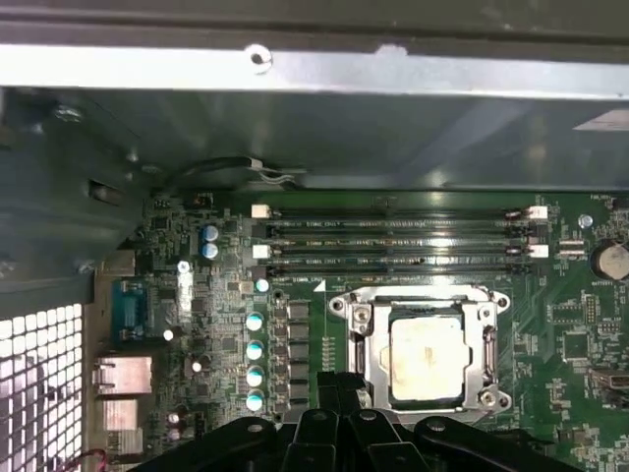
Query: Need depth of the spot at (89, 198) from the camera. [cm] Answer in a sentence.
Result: From the lens, the spot at (89, 198) is about 12.2 cm away.
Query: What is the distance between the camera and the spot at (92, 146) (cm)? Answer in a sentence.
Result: The range from the camera to the spot at (92, 146) is 11.6 cm.
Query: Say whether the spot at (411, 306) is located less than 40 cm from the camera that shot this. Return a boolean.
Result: True
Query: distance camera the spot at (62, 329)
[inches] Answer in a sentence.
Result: The spot at (62, 329) lies at roughly 6.1 in from the camera.
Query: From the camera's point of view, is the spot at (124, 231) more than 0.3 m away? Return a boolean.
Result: False
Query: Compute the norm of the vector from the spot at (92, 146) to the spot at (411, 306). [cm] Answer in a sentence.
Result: The real-world distance between the spot at (92, 146) and the spot at (411, 306) is approximately 16.6 cm.
